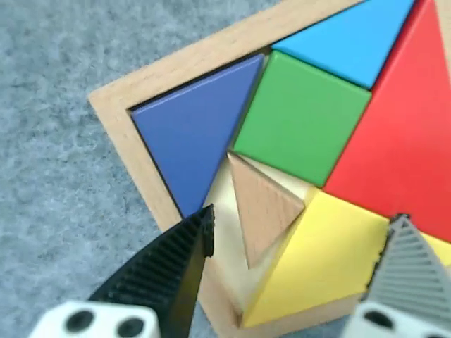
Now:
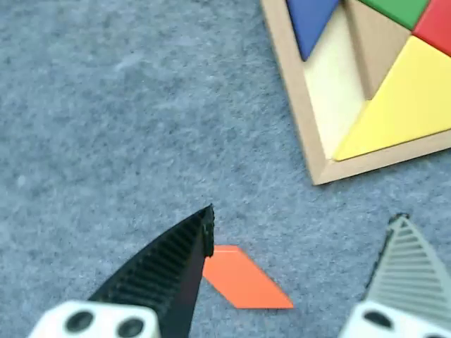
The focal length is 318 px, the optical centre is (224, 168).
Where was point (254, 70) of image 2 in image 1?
[139, 228]
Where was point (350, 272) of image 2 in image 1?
out of view
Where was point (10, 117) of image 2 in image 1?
out of view
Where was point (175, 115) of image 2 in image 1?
[57, 279]
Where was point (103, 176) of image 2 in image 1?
out of view
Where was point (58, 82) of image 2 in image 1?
out of view
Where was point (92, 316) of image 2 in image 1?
on the gripper
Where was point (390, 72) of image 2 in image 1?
[299, 235]
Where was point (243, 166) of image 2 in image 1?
hidden
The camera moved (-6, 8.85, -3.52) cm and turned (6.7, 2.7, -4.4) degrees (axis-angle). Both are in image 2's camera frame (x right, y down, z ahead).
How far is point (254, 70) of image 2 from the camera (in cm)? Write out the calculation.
In image 1: (139, 228)
Lens distortion: small
Corrected for the turn = (139, 228) rotated by (-6.7, -2.7, 4.4) degrees = (114, 261)
Shift in y = 261 - 70 = 191 px
Pixels from centre = 261 - 168 = 93 px
Depth = (focal length * move down - pixels from centre * move ahead) / shift = (318 * 8.85 - 93 * (-3.52)) / 191 = (2814.3 - (-327.36)) / 191 = 3141.66 / 191 = 16.4 cm
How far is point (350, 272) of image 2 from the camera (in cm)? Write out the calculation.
In image 1: out of view, so can't triangulate
Depth by eye ~ 18.7 cm
